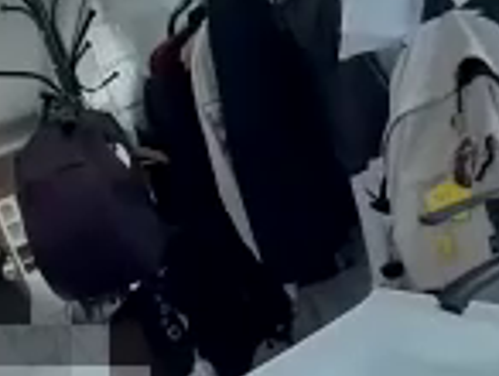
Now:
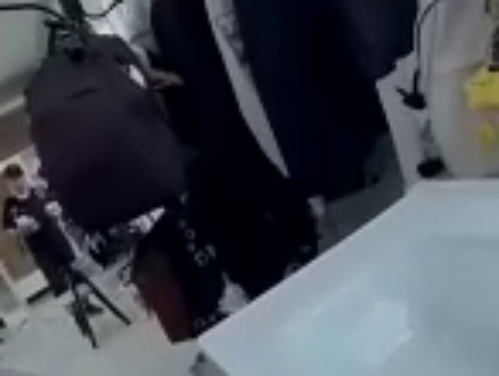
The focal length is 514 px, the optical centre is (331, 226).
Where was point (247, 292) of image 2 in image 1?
[217, 372]
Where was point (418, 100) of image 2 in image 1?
[384, 206]
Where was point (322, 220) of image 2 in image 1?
[298, 301]
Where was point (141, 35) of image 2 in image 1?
[133, 109]
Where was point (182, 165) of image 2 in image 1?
[162, 242]
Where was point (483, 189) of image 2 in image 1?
[433, 305]
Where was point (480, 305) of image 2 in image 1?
out of view
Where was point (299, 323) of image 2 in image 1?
out of view
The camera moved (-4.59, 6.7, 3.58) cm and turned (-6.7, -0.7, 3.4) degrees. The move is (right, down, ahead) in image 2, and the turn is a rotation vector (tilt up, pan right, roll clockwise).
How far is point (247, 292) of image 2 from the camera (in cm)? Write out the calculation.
In image 1: (217, 372)
Lens distortion: small
With the camera's turn undone = (217, 372) rotated by (6.7, 0.7, -3.4) degrees = (233, 315)
Disparity in y = 315 - 292 = 23 px
Pixels from centre = 315 - 226 = 89 px
Depth = (focal length * move down - pixels from centre * move ahead) / disparity = (514 * 6.7 - 89 * 3.58) / 23 = (3443.8 - 318.62) / 23 = 3125.18 / 23 = 135.9 cm
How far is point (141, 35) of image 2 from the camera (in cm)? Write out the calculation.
In image 1: (133, 109)
Lens distortion: too large to triangulate
Depth ~ 134.4 cm
